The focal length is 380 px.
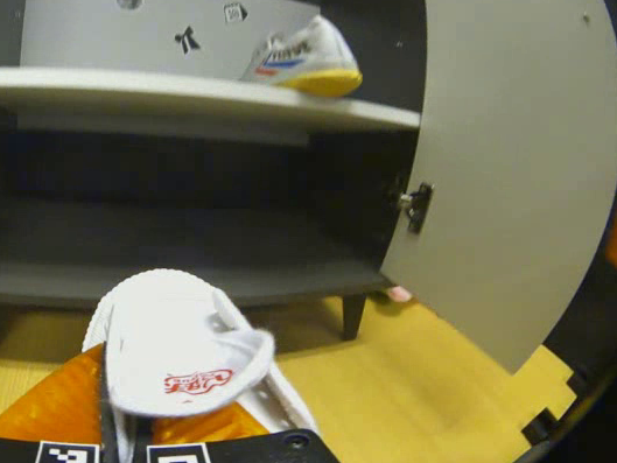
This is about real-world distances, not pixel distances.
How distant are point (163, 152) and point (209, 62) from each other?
183mm

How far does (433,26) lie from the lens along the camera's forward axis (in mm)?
368

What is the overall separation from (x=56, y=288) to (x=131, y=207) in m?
0.24

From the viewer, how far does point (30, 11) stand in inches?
13.20

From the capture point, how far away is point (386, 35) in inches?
17.43

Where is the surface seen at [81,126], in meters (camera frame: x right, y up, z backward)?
(-0.311, 0.168, -0.429)

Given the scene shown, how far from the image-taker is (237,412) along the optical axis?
0.10 meters

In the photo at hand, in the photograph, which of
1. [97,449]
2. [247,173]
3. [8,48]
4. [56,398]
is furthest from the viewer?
[247,173]

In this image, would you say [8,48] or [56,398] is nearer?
[56,398]

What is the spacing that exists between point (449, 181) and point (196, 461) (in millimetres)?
386

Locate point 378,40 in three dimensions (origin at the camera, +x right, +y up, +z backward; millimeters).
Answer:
(126, 282, -459)

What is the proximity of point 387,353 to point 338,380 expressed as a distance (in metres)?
0.10

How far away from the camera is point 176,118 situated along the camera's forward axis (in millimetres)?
477

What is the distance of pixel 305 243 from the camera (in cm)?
50.9

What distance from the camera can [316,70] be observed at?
1.034 ft

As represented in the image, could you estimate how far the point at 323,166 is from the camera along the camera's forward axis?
0.61 metres

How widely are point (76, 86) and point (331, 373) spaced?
1.468 feet

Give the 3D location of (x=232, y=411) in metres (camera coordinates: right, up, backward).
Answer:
(-0.016, -0.062, -0.101)

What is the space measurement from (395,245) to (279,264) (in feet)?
0.49

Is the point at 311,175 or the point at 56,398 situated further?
the point at 311,175

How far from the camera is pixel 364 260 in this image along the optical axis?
497mm

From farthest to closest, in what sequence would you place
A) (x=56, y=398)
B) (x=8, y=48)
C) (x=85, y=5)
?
(x=85, y=5)
(x=8, y=48)
(x=56, y=398)

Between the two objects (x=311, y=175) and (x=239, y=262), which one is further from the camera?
(x=311, y=175)
